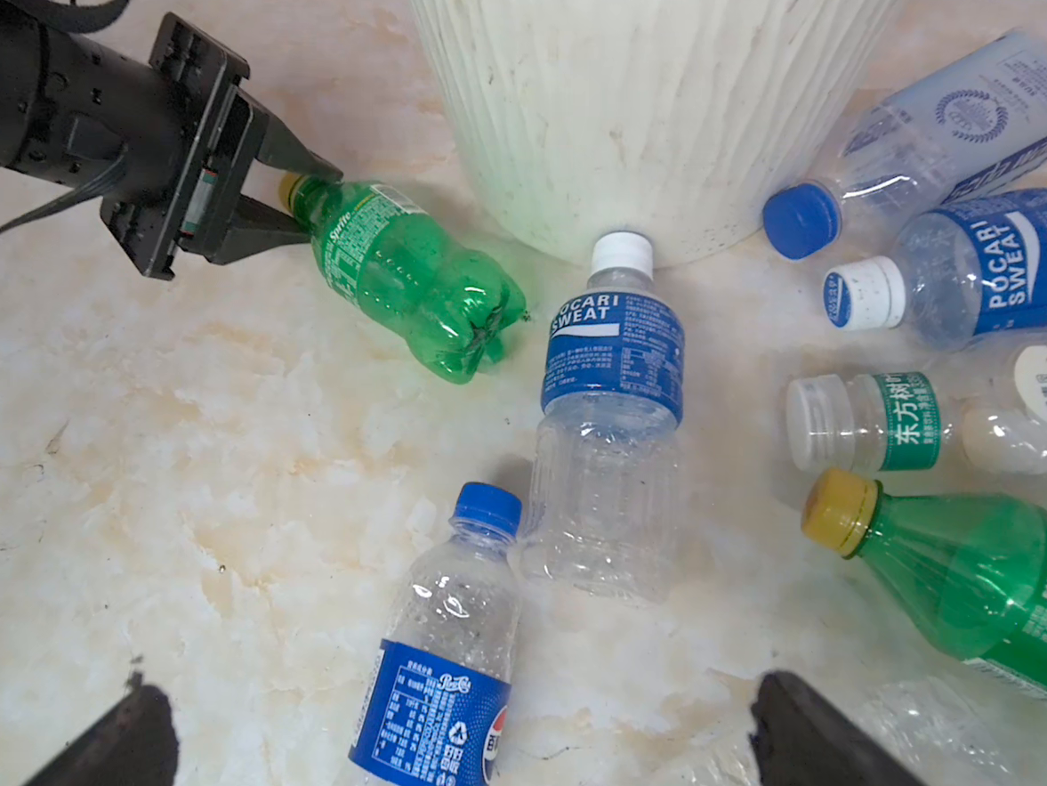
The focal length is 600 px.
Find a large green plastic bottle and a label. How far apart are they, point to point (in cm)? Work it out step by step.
Large green plastic bottle: at (1024, 626), depth ≈ 20.0 cm
Label: at (430, 730), depth ≈ 21.9 cm
Difference in the image plane ≈ 20.4 cm
Depth difference = 21.9 − 20.0 = 1.9 cm
Total distance = √(difference in the image plane² + depth difference²) = √(20.4² + 1.9²) = 20.5 cm
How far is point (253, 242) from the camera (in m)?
0.314
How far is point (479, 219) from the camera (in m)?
0.375
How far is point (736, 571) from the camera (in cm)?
27.2
